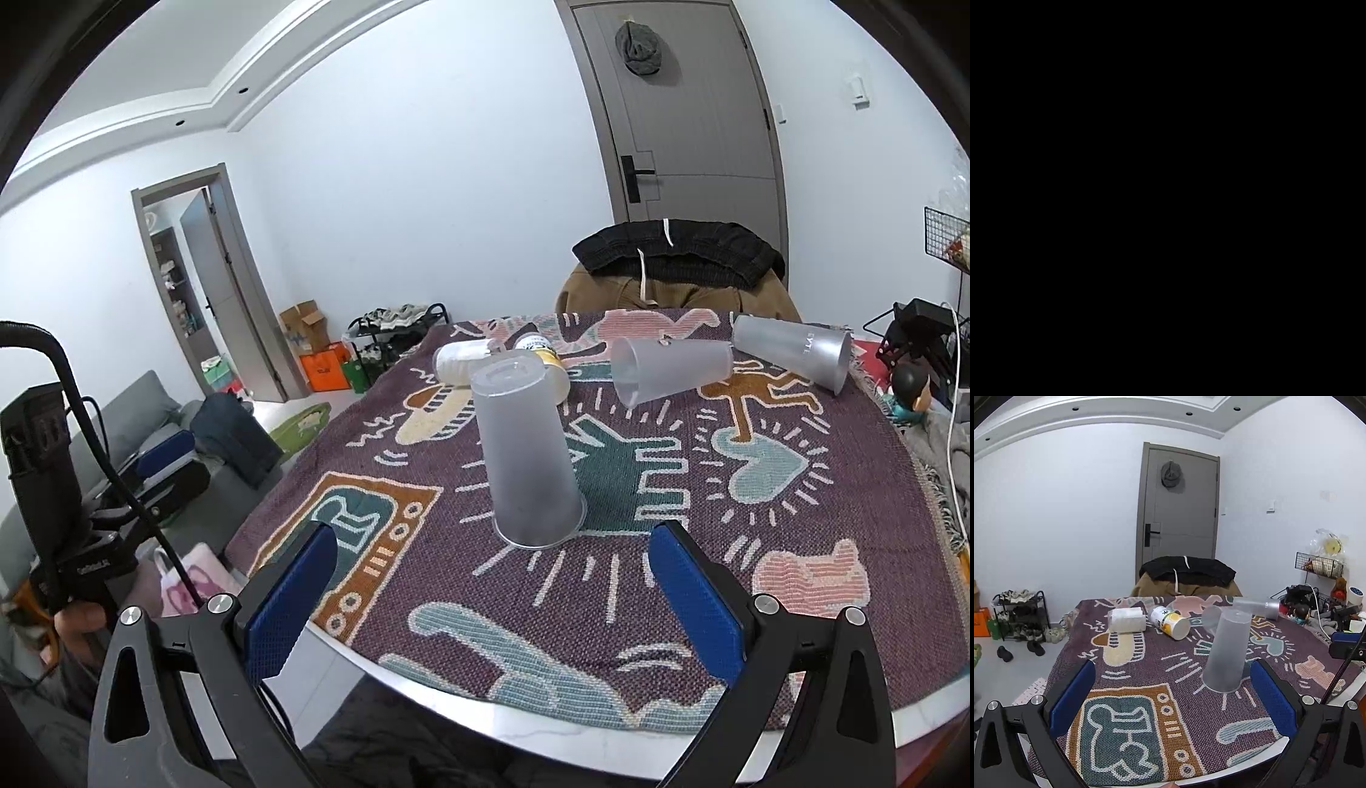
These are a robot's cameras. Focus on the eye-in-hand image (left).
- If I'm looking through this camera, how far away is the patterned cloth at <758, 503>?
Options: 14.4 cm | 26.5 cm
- 26.5 cm
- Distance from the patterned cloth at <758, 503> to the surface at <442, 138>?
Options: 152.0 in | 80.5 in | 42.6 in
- 80.5 in
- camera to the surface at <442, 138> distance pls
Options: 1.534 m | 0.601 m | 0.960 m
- 1.534 m
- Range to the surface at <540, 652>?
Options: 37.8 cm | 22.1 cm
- 22.1 cm
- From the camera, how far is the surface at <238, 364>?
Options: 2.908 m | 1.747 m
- 2.908 m
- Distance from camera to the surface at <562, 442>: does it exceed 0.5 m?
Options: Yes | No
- No
